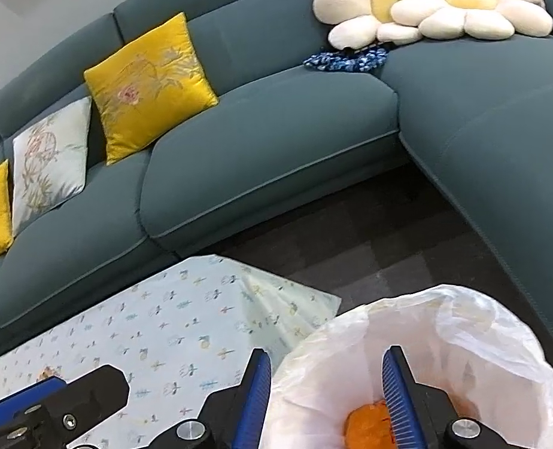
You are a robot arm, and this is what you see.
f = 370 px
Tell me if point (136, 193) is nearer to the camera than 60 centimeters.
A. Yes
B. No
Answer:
B
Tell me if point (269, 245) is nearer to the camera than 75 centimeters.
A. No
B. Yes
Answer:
A
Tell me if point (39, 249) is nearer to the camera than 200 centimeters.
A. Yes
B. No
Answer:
A
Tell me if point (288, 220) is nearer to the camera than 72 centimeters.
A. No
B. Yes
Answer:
A
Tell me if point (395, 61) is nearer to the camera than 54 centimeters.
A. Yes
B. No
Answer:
B
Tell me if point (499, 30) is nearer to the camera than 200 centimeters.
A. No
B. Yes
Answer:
B
